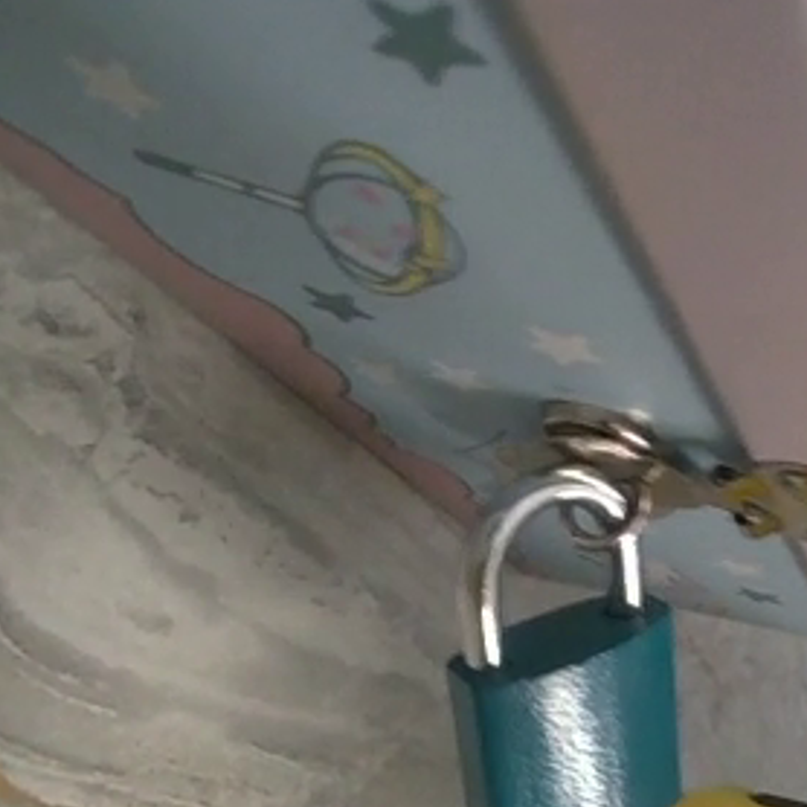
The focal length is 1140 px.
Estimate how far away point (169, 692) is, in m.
0.129
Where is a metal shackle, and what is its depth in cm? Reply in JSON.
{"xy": [567, 486], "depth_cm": 11.1}
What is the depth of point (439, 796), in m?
0.193
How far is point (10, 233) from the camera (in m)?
0.099
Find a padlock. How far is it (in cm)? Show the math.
Pixel: (567, 698)
Endpoints: (451, 687), (673, 654)
Size in pixels = √((673 − 451)² + (687 − 654)²) = 224 px
True size ≈ 2.2 cm
Depth = focal length × true size / size in pixels = 1140 × 2.2 / 224 = 11.2 cm
